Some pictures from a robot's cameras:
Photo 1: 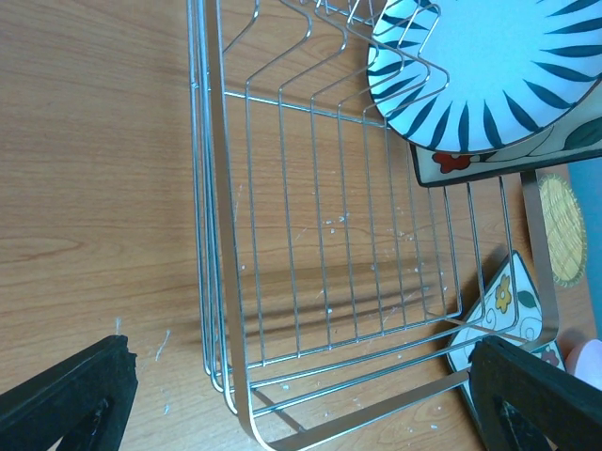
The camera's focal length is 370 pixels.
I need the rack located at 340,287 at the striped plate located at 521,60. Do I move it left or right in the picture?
right

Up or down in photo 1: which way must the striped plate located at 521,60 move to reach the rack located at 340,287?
down

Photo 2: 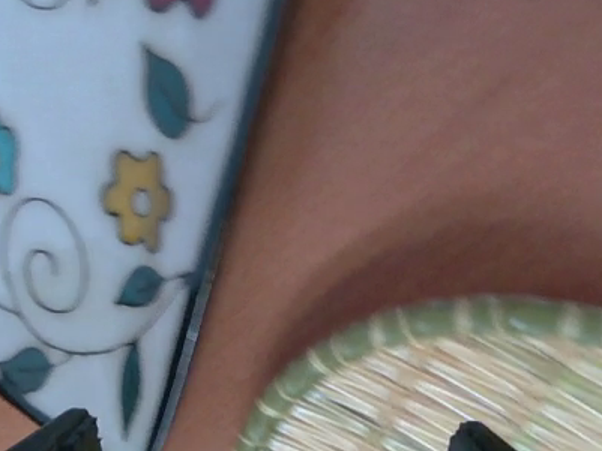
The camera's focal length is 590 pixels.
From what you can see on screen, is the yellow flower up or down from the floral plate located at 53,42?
down

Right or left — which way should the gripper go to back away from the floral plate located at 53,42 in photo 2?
right

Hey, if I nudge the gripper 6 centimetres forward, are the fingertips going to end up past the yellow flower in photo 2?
no

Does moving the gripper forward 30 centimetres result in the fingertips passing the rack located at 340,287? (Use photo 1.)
yes

